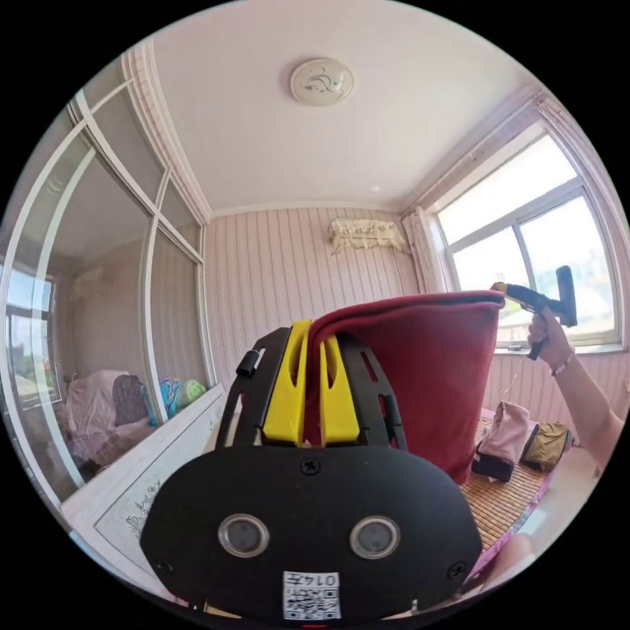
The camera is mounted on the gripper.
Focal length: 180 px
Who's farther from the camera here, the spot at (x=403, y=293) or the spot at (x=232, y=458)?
The spot at (x=403, y=293).
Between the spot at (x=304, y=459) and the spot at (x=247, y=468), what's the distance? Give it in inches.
About 0.7 in.
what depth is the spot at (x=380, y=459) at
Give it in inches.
About 1.9 in.
